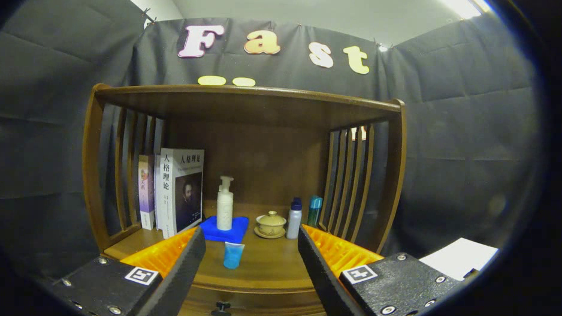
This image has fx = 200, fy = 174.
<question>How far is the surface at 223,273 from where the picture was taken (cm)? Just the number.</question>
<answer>31.4</answer>
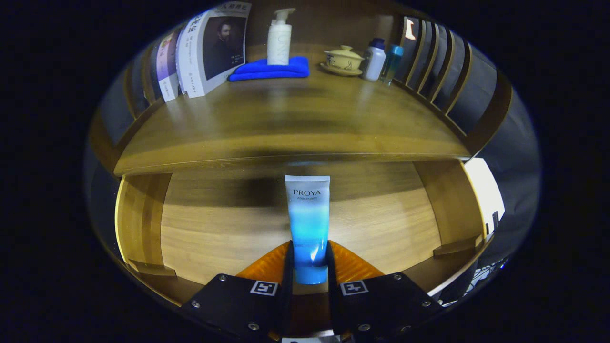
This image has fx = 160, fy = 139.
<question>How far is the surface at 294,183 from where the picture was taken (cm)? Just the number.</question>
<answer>11.7</answer>
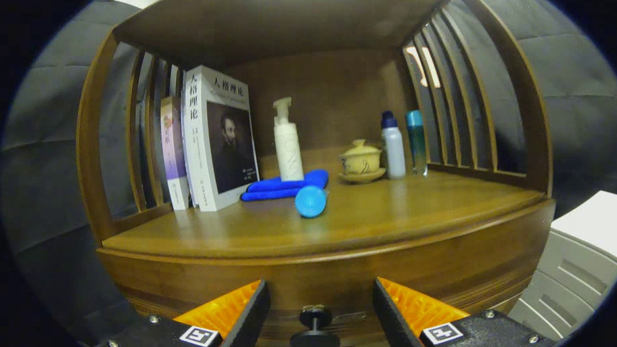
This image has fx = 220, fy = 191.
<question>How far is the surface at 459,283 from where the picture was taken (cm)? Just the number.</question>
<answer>13.8</answer>
